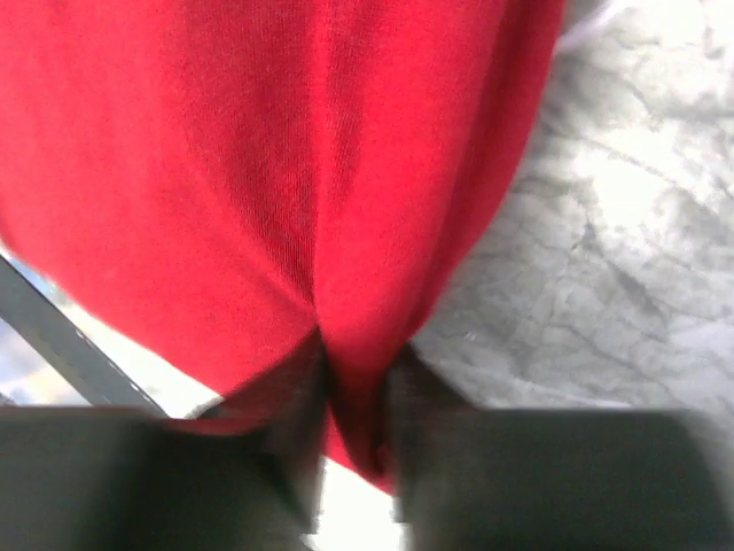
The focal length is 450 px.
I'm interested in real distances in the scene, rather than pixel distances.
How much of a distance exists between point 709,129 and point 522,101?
3.3cm

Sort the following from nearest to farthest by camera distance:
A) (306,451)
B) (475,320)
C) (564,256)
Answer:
(306,451) < (564,256) < (475,320)

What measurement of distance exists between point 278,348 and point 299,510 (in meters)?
0.09

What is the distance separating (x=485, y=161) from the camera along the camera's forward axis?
9.7 cm

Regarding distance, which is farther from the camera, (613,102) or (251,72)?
(251,72)

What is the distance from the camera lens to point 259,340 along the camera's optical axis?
15.8 centimetres

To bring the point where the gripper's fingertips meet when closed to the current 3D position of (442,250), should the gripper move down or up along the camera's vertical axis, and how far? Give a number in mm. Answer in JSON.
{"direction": "up", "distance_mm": 24}

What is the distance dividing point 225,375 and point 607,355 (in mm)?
135

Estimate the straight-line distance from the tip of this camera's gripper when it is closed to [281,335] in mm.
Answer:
27

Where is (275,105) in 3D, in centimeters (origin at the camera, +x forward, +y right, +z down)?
(11.2, -2.5, -4.2)

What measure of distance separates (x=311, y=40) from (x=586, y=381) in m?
0.11

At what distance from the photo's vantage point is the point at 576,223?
0.332 ft

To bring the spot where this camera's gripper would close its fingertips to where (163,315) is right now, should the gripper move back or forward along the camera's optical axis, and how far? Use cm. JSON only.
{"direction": "forward", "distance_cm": 2.6}

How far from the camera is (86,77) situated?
14.4 cm

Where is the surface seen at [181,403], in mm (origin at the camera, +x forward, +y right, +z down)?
(303, -131, 88)

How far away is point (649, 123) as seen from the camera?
0.08 metres

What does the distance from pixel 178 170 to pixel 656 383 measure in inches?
5.61

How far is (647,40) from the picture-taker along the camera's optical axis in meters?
0.08

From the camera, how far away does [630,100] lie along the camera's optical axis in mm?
84

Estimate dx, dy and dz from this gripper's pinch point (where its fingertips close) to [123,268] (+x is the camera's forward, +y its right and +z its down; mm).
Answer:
(25, -93, -20)

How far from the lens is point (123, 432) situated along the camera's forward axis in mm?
33

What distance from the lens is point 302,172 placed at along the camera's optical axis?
0.12 m

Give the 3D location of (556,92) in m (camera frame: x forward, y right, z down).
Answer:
(0.091, 0.037, -0.037)

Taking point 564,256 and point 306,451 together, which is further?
point 564,256

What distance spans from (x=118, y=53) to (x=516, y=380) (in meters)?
0.15

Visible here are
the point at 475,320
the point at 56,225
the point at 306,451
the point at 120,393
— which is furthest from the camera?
the point at 120,393

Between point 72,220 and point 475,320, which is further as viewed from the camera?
point 72,220
